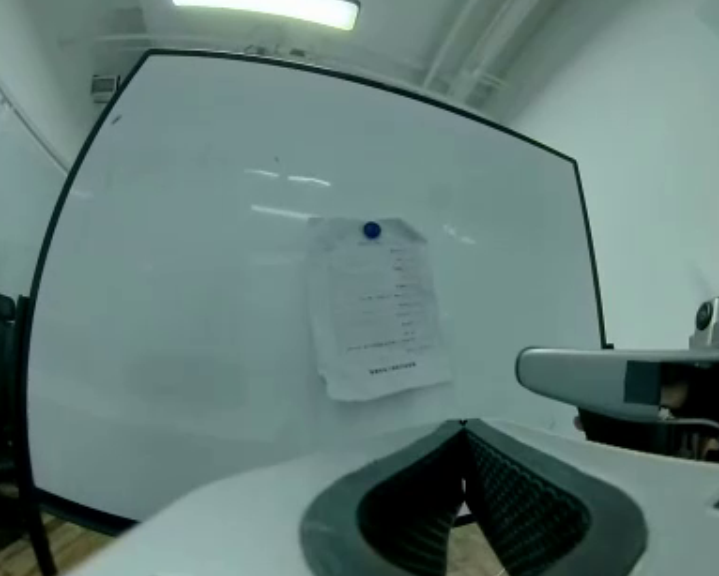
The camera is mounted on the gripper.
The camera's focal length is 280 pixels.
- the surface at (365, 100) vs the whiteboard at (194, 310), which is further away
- The surface at (365, 100).
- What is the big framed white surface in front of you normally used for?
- Writing and drawing with markers
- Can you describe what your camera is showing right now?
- A gripper is in the foreground, facing a large whiteboard with a wrinkled sheet of paper held up by a round blue magnet, in a white-walled room.
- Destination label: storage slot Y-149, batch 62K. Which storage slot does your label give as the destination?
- The label gives storage slot Y-149.
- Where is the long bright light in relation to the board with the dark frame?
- The light is on the ceiling above the board.
